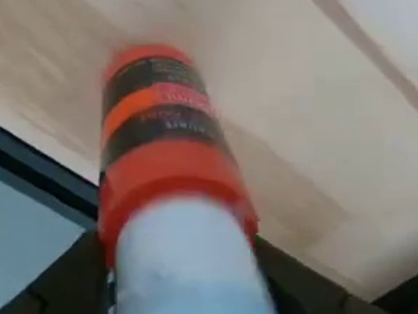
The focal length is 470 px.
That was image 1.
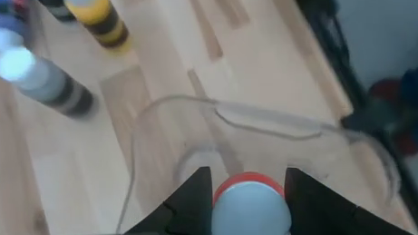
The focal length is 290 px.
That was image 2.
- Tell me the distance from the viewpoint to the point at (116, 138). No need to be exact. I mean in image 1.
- 103 mm.
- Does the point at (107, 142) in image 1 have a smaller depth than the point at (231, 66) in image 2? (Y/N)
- Y.
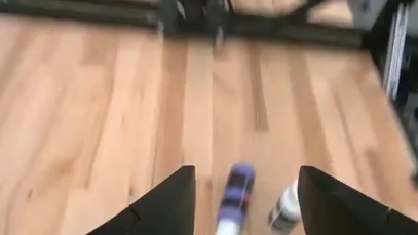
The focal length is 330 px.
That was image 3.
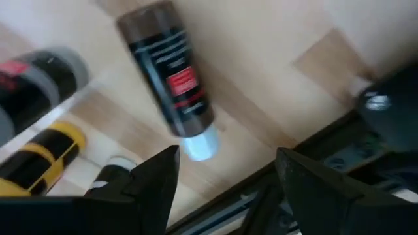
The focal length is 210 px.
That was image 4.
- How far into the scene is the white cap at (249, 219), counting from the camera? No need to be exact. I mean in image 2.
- 94 mm.
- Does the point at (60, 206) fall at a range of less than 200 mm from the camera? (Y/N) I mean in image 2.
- N.
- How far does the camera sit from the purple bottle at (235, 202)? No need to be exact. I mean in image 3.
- 393 mm.
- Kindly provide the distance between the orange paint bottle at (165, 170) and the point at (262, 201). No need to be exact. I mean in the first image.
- 109 mm.
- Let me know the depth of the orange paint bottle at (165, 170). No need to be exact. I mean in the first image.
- 86 mm.
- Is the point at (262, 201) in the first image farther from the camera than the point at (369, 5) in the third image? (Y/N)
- N.
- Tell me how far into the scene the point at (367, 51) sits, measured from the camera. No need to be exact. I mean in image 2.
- 1081 mm.
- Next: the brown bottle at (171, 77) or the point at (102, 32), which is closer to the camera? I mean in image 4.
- The brown bottle at (171, 77).
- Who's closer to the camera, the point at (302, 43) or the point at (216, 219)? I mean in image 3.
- The point at (216, 219).
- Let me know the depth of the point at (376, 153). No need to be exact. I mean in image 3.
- 503 mm.
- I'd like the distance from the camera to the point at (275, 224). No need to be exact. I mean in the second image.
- 93 mm.
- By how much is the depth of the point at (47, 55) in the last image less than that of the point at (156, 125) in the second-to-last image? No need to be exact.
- 355 mm.
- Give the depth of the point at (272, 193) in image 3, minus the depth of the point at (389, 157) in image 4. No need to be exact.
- 303 mm.
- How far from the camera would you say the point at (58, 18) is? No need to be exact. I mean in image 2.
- 321 mm.
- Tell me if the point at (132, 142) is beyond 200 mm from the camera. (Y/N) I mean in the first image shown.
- N.
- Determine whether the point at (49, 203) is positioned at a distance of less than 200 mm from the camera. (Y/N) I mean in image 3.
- N.
